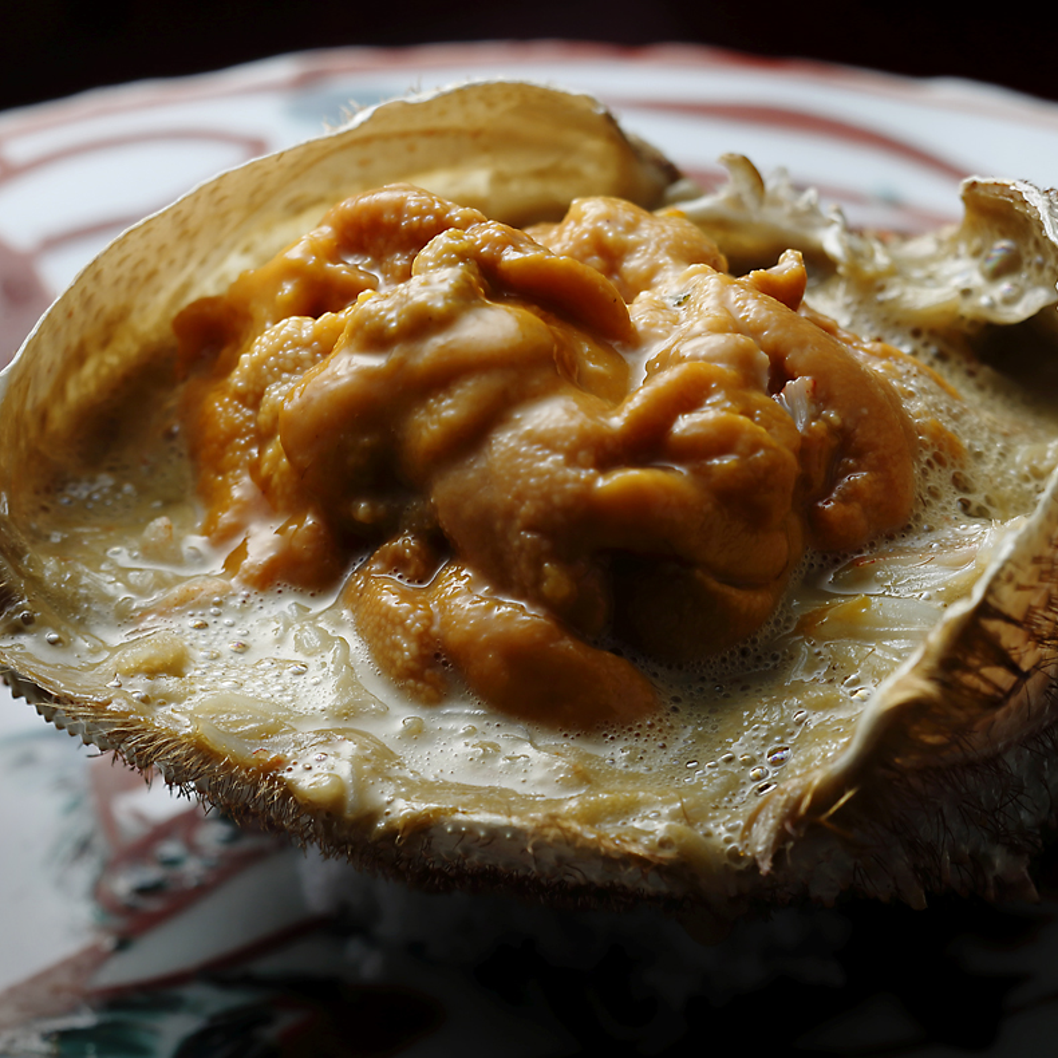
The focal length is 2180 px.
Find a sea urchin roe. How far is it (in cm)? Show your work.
Location: (535, 445)
Edge pixels: (186, 406), (912, 485)
Apparent span = sqrt((912 - 186)^2 + (485 - 406)^2) = 730 px
Real span ≈ 5.4 cm
Distance from the camera = focal length * real span / apparent span = 2180 * 5.4 / 730 = 16.1 cm
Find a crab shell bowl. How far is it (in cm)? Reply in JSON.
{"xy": [754, 730], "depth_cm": 15.6}
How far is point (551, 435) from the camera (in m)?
0.15
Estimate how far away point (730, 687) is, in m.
0.16
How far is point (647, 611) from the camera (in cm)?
15.9
